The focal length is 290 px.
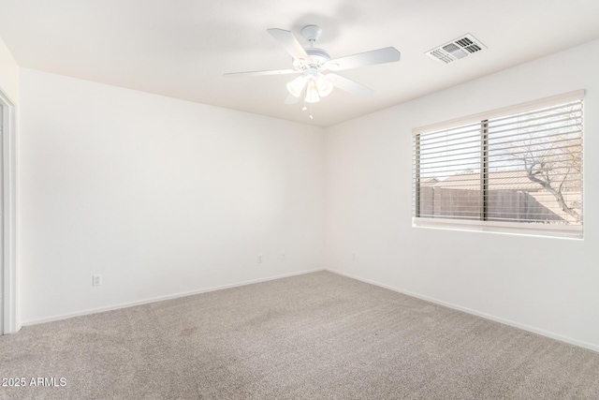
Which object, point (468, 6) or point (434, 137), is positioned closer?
point (468, 6)

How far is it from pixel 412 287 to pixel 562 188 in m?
1.92

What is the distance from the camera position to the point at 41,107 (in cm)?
296

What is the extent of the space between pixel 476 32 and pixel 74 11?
292cm

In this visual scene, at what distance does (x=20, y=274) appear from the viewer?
2869 millimetres

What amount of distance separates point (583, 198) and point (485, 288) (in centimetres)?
120

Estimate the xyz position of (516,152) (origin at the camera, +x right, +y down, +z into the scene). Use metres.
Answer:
(2.19, -0.48, 2.97)

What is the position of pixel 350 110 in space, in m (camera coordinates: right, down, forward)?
(0.73, -1.29, 4.20)

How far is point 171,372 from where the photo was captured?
6.93 feet

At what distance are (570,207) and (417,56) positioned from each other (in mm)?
1921

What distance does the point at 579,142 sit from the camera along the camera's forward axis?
256cm

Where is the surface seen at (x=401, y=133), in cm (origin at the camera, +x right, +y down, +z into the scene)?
(138, -90, 396)

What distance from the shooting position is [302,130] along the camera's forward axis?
500cm

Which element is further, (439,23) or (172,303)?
(172,303)

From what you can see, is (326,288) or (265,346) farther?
(326,288)

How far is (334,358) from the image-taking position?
2309 millimetres

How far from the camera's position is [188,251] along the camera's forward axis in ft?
12.7

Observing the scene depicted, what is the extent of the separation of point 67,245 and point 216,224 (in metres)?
1.64

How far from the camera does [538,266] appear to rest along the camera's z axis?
272cm

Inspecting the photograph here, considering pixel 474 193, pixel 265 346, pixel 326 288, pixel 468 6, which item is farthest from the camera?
pixel 326 288

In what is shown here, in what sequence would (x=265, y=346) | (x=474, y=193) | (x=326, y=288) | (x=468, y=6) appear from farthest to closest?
(x=326, y=288) → (x=474, y=193) → (x=265, y=346) → (x=468, y=6)

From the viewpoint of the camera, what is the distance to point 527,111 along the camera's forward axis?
9.44 feet

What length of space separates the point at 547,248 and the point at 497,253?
0.41 meters
